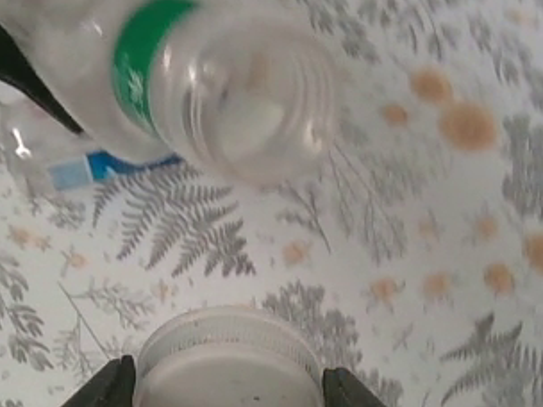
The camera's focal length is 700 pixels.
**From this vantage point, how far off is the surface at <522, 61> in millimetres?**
about 552 mm

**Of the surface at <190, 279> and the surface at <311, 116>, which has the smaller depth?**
the surface at <311, 116>

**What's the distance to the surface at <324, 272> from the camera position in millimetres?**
about 462 mm

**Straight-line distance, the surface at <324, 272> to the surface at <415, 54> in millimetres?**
about 193 mm

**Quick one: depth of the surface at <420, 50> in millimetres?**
about 550 mm

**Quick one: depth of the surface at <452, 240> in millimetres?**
about 480 mm

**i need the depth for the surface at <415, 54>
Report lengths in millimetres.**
about 549 mm

